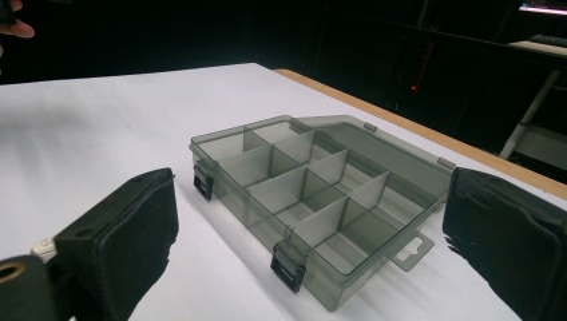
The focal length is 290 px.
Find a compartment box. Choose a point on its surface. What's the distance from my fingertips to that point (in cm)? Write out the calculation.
Where the fingertips would meet: at (306, 177), depth ≈ 11.2 cm
Compartment box: at (333, 190), depth ≈ 24.6 cm
Ahead = object depth - fingertip depth = 24.6 - 11.2 = 13.4 cm
Right of the fingertips ≈ 3.4 cm
Down from the fingertips ≈ 1.9 cm
Distance = sqrt(ahead^2 + right^2 + down^2) = sqrt(13.4^2 + 3.4^2 + 1.9^2) = 14.0 cm
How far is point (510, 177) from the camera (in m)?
0.390
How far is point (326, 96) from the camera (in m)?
0.565
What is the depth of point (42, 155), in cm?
30.3
